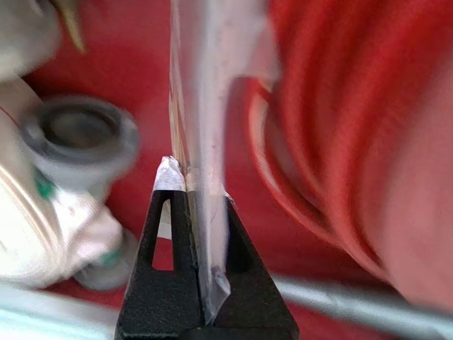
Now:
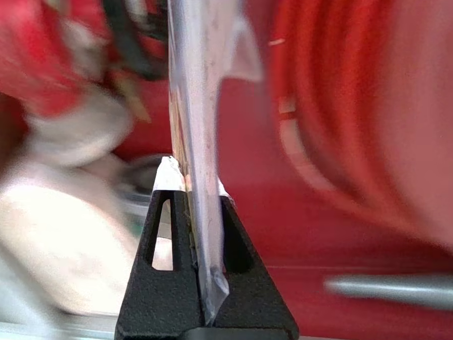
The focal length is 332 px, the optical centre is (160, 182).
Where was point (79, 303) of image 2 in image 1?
out of view
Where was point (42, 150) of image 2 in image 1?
out of view
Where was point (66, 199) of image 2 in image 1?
out of view
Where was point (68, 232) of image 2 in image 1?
out of view
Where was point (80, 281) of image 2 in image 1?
out of view
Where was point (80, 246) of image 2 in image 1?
out of view
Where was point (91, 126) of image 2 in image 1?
out of view
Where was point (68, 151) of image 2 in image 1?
out of view
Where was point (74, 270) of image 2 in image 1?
out of view
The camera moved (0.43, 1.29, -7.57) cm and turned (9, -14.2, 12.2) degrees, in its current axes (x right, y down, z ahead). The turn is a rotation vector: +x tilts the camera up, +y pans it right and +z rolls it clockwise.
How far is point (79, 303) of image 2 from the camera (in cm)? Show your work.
Match in image 1: out of view, so can't triangulate
Depth by eye ≈ 49.6 cm
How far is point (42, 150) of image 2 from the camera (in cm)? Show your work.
Match in image 1: out of view, so can't triangulate
Depth by eye ≈ 31.8 cm
